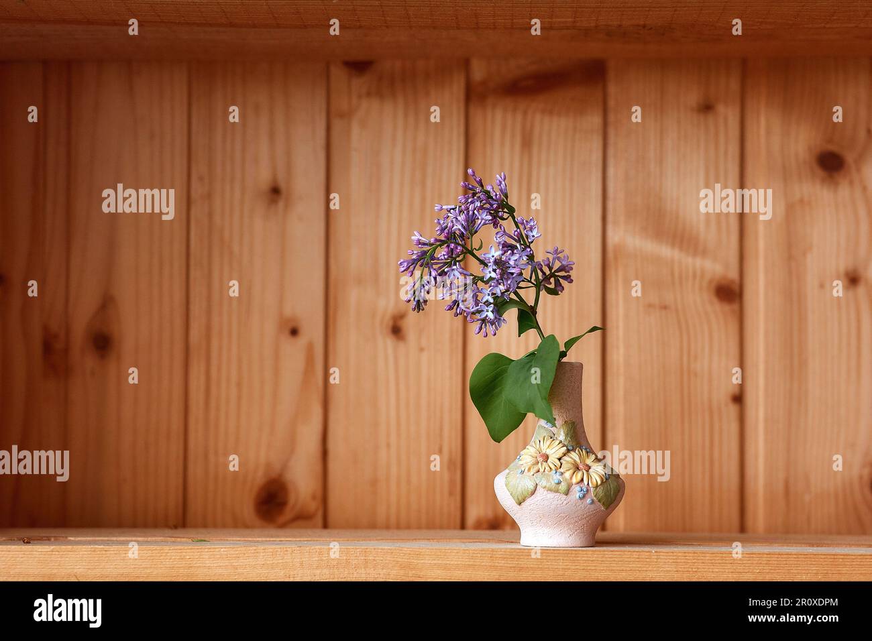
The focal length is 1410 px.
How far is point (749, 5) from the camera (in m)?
0.877
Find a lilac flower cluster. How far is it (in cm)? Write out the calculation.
Location: (492, 263)
Endpoints: (401, 260), (572, 261)
Apparent size = √((572 - 401)² + (261 - 260)²) = 171 px
True size ≈ 10.6 cm
Depth = focal length × true size / apparent size = 1410 × 10.6 / 171 = 87.4 cm
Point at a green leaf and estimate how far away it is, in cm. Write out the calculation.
Location: (494, 396)
Endpoints: (485, 356), (503, 438)
Apparent size = √((503 - 485)² + (438 - 356)²) = 84 px
True size ≈ 5.1 cm
Depth = focal length × true size / apparent size = 1410 × 5.1 / 84 = 85.6 cm
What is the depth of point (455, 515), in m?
0.974
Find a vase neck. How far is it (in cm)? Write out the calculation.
Location: (569, 397)
Endpoints: (563, 361), (579, 444)
Apparent size = √((579 - 563)² + (444 - 361)²) = 85 px
True size ≈ 5.2 cm
Depth = focal length × true size / apparent size = 1410 × 5.2 / 85 = 86.3 cm
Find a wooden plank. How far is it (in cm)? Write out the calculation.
Location: (674, 292)
Endpoints: (667, 64), (681, 528)
Apparent size = √((681 - 667)² + (528 - 64)²) = 464 px
True size ≈ 32.3 cm
Depth = focal length × true size / apparent size = 1410 × 32.3 / 464 = 98.2 cm
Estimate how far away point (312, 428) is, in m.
0.982
